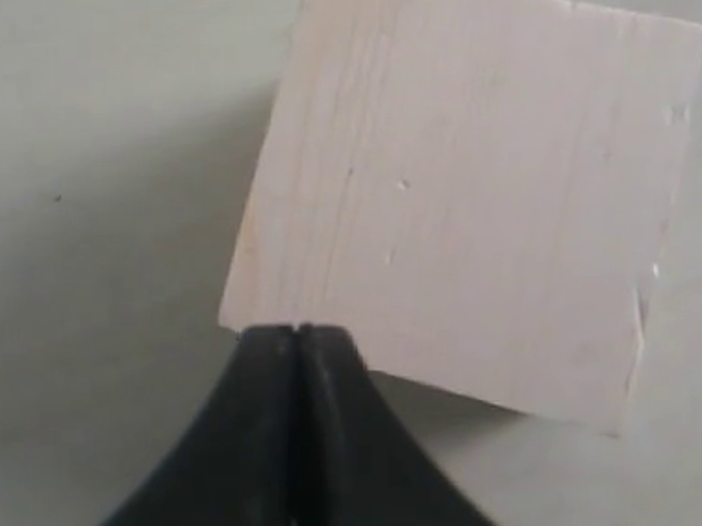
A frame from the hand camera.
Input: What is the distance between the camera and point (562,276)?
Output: 17.7 cm
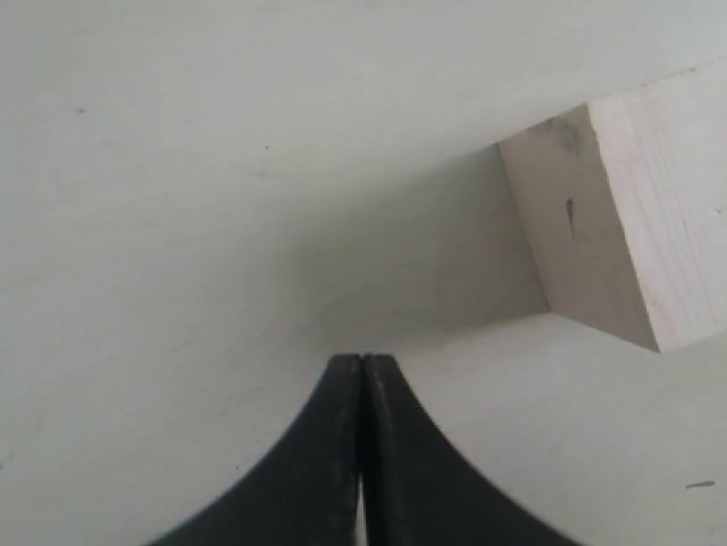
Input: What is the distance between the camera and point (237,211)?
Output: 23.5 cm
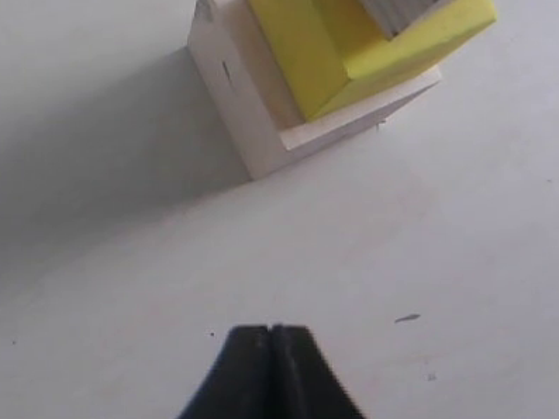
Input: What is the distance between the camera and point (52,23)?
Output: 34.6 cm
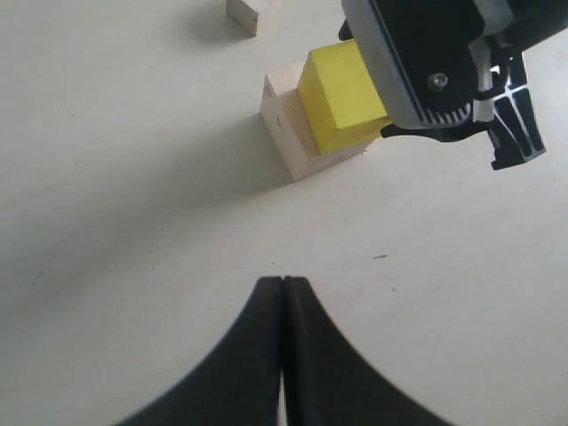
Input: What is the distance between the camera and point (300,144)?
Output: 35.0 cm
